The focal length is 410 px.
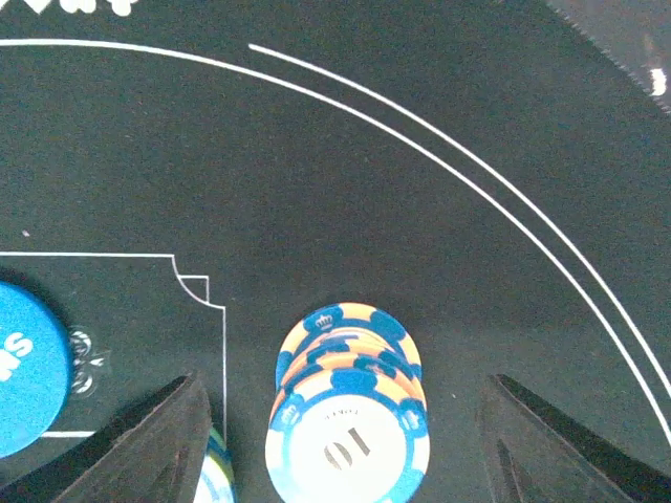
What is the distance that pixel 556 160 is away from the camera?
115 millimetres

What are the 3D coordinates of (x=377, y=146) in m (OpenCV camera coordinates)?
(0.013, -0.029, 0.112)

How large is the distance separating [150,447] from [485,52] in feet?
0.402

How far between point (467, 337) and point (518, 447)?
0.044 metres

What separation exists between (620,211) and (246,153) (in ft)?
0.351

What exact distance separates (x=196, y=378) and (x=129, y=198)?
53mm

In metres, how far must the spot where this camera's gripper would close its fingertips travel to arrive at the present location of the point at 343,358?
0.009

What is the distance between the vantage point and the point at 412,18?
111 millimetres

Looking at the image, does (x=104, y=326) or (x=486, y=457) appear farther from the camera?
(x=104, y=326)

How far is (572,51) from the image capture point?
0.372ft

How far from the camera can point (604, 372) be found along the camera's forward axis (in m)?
0.119

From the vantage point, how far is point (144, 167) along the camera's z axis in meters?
0.110

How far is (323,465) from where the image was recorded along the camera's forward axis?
0.317ft

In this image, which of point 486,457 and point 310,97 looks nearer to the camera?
point 486,457

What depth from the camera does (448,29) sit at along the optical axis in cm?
11.2

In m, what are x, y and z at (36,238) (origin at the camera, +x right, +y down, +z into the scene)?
(-0.080, -0.004, 0.110)

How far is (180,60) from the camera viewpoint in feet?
0.357

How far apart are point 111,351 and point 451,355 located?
0.095 m

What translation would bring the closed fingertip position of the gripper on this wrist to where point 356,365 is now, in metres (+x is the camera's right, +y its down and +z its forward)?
(0.003, -0.006, 0.003)

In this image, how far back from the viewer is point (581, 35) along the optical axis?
0.113m

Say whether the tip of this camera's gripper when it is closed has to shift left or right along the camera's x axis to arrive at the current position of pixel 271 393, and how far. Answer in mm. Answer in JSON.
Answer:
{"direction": "left", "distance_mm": 20}

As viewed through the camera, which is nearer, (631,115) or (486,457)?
(486,457)

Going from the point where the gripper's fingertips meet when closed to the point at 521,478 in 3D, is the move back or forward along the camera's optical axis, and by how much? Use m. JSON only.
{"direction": "back", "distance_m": 0.017}

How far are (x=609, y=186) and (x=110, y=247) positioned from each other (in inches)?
5.54

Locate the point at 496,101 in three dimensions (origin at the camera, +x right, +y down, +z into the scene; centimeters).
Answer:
(4.6, -4.2, 11.3)
